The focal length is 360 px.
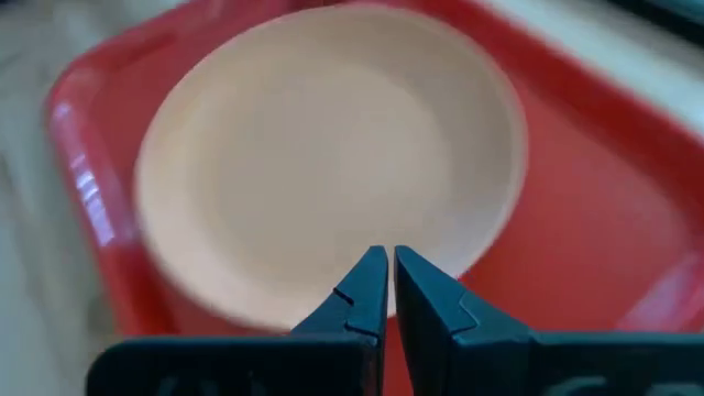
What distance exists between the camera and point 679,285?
201 millimetres

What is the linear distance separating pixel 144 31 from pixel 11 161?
16.2cm

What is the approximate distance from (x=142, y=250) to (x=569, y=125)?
1.060 ft

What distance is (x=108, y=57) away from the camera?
325mm

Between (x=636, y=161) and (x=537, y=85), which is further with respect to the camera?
(x=537, y=85)

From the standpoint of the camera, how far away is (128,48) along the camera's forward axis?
32.9 cm

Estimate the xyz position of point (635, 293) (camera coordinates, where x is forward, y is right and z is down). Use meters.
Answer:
(0.209, 0.164, 0.056)

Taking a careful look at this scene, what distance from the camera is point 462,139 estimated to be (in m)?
0.25

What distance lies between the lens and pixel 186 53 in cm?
34.5

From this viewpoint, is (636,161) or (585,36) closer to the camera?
(636,161)

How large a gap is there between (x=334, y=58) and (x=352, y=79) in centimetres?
2.9

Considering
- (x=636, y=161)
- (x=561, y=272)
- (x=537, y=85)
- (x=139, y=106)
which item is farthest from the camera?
(x=139, y=106)

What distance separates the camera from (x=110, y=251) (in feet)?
0.78

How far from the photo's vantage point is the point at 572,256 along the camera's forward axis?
22.3 centimetres

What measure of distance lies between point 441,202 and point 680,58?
238mm

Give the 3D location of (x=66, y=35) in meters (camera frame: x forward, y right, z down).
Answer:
(0.383, -0.314, -0.176)

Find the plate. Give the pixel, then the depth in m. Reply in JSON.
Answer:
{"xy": [329, 165], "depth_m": 0.267}

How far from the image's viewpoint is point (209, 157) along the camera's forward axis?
27.9 cm
